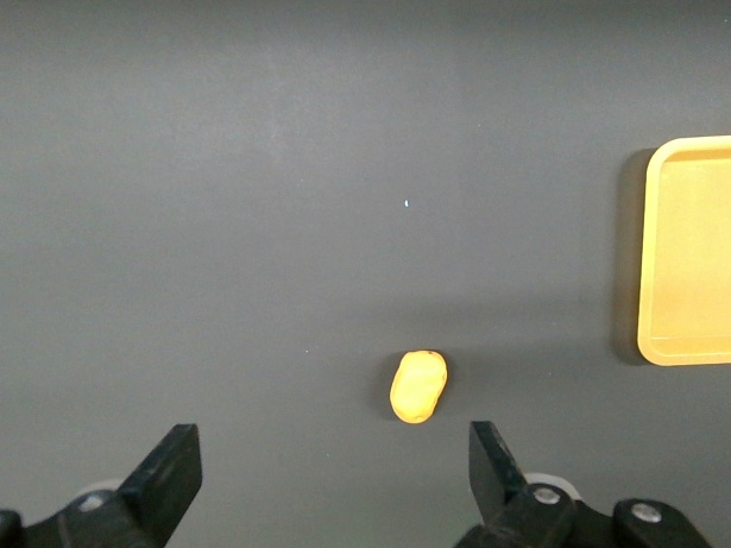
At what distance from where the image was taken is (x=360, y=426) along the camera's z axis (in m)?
0.601

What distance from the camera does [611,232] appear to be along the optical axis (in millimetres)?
551

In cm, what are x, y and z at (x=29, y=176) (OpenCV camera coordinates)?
(-40.7, -11.8, 55.3)

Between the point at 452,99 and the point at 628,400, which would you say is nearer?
the point at 452,99

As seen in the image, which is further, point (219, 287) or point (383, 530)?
point (383, 530)

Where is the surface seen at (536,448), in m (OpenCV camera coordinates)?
(0.225, 0.230, 0.601)

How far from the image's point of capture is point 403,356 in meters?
0.584

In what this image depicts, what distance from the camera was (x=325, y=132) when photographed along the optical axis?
538 millimetres

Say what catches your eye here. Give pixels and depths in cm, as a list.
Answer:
- potato (417, 386): 53.8 cm

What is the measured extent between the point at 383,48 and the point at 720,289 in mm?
496

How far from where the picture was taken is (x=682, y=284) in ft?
1.820

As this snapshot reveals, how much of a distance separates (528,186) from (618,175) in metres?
0.106

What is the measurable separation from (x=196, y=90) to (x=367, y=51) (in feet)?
0.665

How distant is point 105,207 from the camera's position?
1.830 feet

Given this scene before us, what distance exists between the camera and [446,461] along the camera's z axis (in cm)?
60.8

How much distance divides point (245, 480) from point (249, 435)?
0.067 metres

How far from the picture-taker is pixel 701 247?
54.7cm
